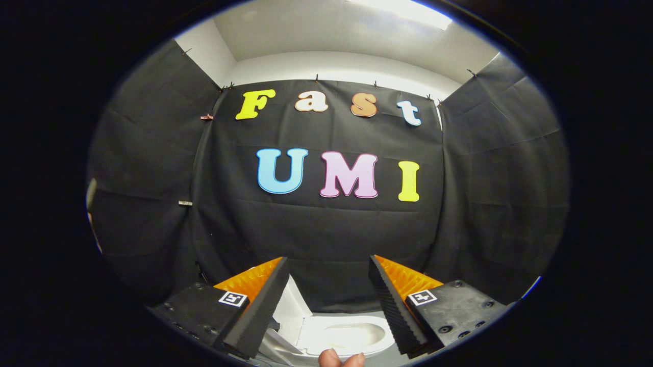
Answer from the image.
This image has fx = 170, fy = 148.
Q1. Let me know the depth of the point at [248, 82].
A1. The point at [248, 82] sits about 1.028 m away.

Q2. How far from the camera would you say the point at [278, 161] is?
A2. Depth: 0.930 m.

Q3. How far do you reckon the point at [227, 171] is from the point at [269, 90]?
A3. Straight line: 0.787 m.

Q4. Depth estimate for the point at [289, 132], please.
A4. Roughly 0.976 m from the viewpoint.

Q5. How far does the camera sit from the point at [235, 157]?
A5. I'd say 0.896 m.

Q6. Which one's nearer, the point at [227, 171] or the point at [269, 90]?
A6. Going with the point at [227, 171].

Q7. What's the distance between the point at [248, 82] and the point at [289, 132]?
A7. approx 0.809 m

Q8. Find the distance between the point at [355, 137] and the camera.
A8. It's about 1.034 m away.

